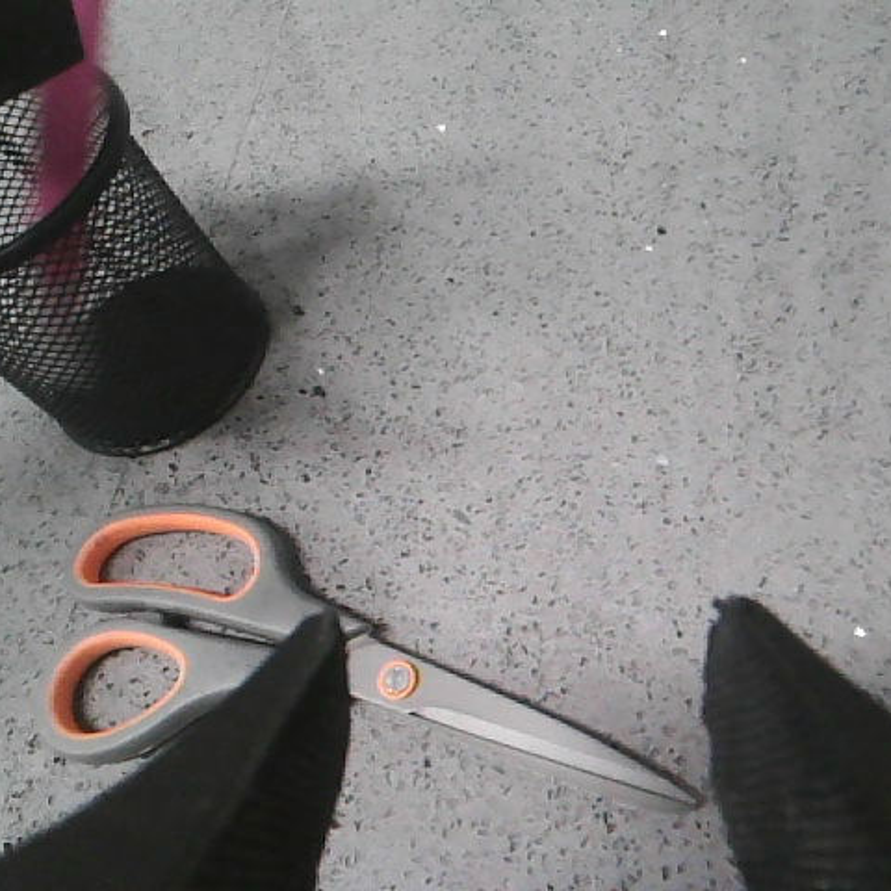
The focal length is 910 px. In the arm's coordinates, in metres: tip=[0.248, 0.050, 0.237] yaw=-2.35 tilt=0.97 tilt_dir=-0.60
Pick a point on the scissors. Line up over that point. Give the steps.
Scissors: at (392, 678)
Going straight down, the gripper lands at: (679, 836)
Error right in the image ≈ -0.069 m
Error up in the image ≈ 0.041 m
Image right, in the arm's axes = (cos(yaw), sin(yaw)) = (cos(-2.35), sin(-2.35)) = (-0.703, -0.711)
Image up, in the arm's axes = (-sin(yaw), cos(yaw)) = (0.711, -0.703)
Move = error right × image right + error up × image up = -0.069 × (-0.703, -0.711) + 0.041 × (0.711, -0.703) = (0.078, 0.020) m
Goal = tip + move = (0.248, 0.050) + (0.078, 0.020) = (0.326, 0.070) m
Length of the move = √(0.078² + 0.020²) = 0.081 m
Lined up to begin with (within 0.02 m)? 0.081 ≥ 0.02, so no
